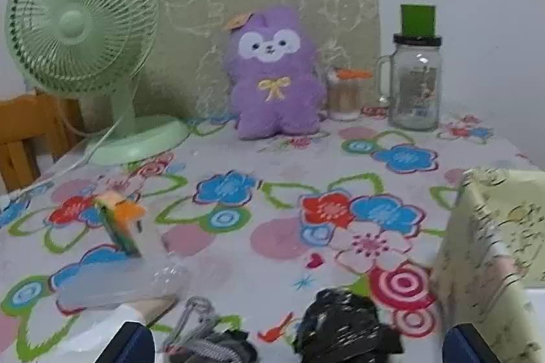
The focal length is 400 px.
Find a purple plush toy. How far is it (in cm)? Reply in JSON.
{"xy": [269, 60], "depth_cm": 54.0}
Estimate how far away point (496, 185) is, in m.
0.215
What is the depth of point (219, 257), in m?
0.330
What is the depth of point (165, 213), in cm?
39.9
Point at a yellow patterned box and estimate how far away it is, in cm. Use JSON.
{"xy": [521, 229], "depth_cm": 22.5}
